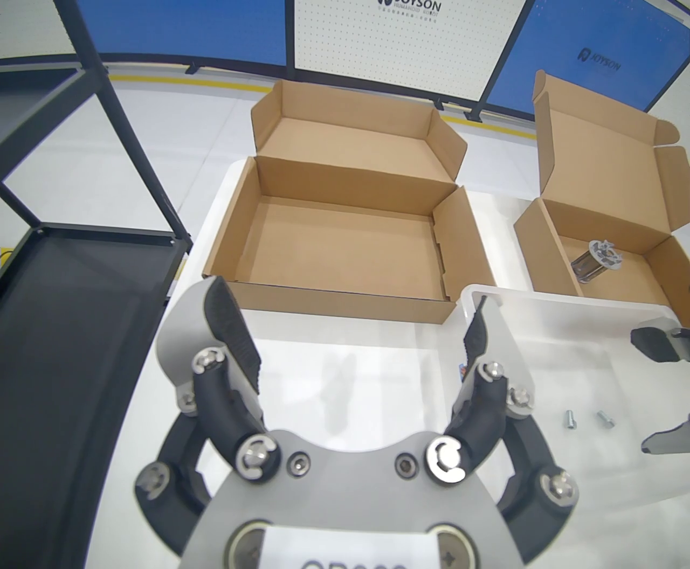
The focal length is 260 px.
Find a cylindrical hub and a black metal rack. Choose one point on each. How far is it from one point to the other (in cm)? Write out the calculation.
Cylindrical hub: pixel (602, 257), depth ≈ 37.0 cm
Black metal rack: pixel (82, 293), depth ≈ 48.3 cm
Gap in the image plane ≈ 91.8 cm
Depth gap = 48.3 - 37.0 = 11.3 cm
Distance = sqrt(gap in the image plane^2 + depth gap^2) = sqrt(91.8^2 + 11.3^2) = 92.5 cm
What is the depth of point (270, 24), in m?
1.468
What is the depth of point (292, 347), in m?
0.300
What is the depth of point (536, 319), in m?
0.305
